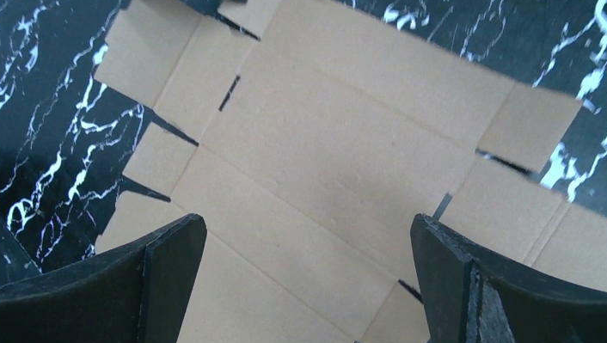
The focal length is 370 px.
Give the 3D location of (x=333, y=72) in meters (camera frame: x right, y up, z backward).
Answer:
(0.021, 0.069, -0.260)

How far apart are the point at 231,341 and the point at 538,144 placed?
23.9cm

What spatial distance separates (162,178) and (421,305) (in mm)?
215

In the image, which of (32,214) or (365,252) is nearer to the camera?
(365,252)

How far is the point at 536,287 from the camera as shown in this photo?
2.80 inches

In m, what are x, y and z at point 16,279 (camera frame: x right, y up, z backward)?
(-0.264, -0.100, -0.355)

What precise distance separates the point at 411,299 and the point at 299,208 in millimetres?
93

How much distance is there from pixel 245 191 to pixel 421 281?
167 mm

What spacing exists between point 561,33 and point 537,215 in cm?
10.9

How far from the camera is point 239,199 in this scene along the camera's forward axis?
0.901 feet

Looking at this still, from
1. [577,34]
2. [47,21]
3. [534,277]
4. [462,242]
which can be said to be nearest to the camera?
[534,277]

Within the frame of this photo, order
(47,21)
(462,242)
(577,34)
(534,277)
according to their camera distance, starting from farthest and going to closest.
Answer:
1. (47,21)
2. (577,34)
3. (462,242)
4. (534,277)

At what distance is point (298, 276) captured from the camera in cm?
25.1

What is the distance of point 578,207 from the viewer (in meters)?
0.20

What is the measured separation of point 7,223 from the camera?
1.192 ft

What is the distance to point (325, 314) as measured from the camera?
9.53 inches

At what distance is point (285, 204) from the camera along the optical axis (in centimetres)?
26.1

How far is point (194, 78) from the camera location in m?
0.30

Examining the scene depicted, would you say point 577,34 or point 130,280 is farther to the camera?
point 577,34

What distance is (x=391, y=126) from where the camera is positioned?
24.1cm

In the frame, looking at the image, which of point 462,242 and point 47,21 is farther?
point 47,21

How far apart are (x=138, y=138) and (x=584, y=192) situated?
319mm

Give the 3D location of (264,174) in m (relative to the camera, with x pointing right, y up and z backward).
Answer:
(-0.027, -0.003, -0.269)
